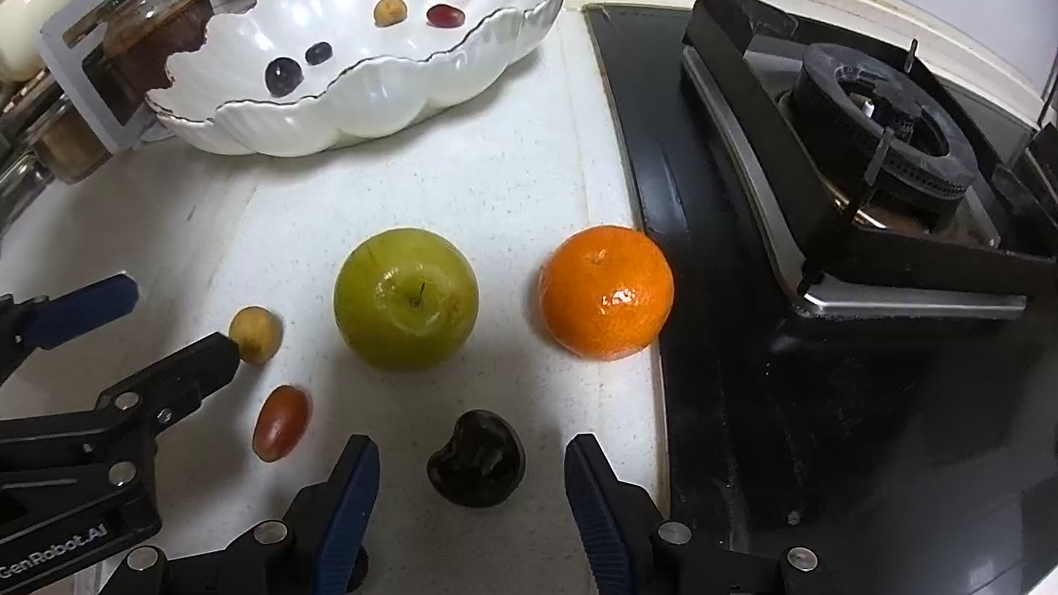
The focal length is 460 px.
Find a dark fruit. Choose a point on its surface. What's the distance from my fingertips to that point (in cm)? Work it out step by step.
Where the fingertips would meet: pixel (474, 447), depth ≈ 12.9 cm
Dark fruit: pixel (477, 468), depth ≈ 12.5 cm
Forward = object depth - fingertip depth = 12.5 - 12.9 = -0.4 cm
Right of the fingertips ≈ 0.1 cm
Down from the fingertips ≈ 0.5 cm
Straight-line distance = √(forward² + right² + down²) = √((-0.4)² + 0.1² + 0.5²) = 0.6 cm
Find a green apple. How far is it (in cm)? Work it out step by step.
Pixel: (406, 298)
Edges: (333, 299), (478, 299)
Span in the image = 478 - 333 = 145 px
Actual span ≈ 4.6 cm
Depth = focal length · actual span / span in the image = 460 · 4.6 / 145 = 14.6 cm
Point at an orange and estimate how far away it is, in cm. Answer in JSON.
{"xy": [607, 292], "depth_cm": 13.2}
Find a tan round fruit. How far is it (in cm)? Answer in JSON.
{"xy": [390, 11], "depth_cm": 30.3}
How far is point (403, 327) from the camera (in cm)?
13.5
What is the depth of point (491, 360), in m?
0.164
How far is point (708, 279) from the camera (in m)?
0.161
